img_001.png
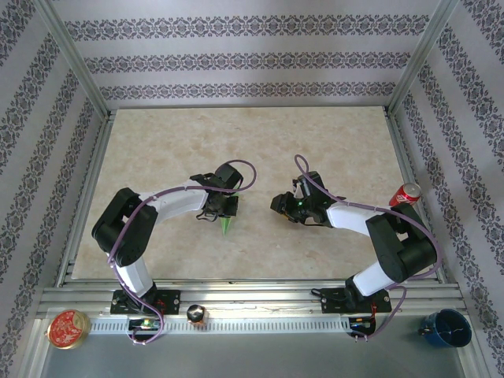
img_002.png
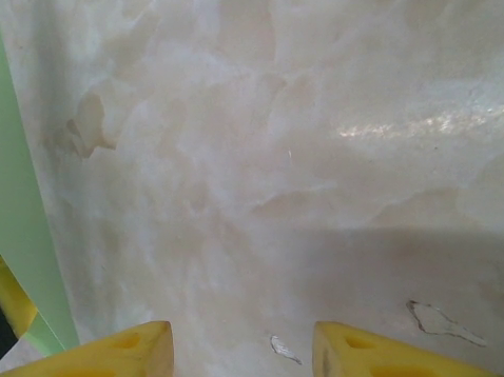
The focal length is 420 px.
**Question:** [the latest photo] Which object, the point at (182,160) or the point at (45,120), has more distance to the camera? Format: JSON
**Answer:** {"value": "point at (45,120)"}

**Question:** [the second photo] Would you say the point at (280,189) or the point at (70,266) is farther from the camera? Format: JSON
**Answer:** {"value": "point at (70,266)"}

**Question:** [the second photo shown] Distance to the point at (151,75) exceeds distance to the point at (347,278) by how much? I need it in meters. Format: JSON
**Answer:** {"value_m": 0.039}

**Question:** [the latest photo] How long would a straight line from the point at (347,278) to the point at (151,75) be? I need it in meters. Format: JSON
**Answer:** {"value_m": 0.096}

